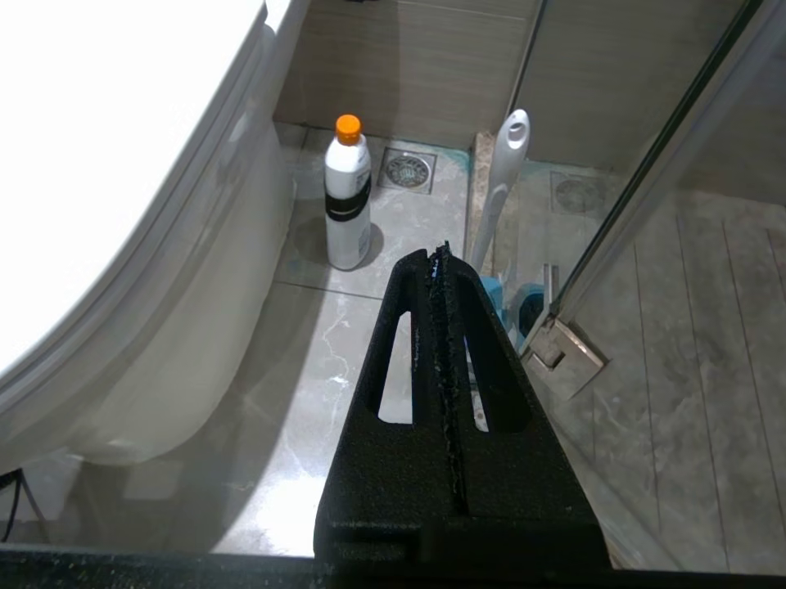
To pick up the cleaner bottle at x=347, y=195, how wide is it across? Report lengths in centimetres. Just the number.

6.3

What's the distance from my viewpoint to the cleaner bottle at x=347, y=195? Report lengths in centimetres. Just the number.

70.0

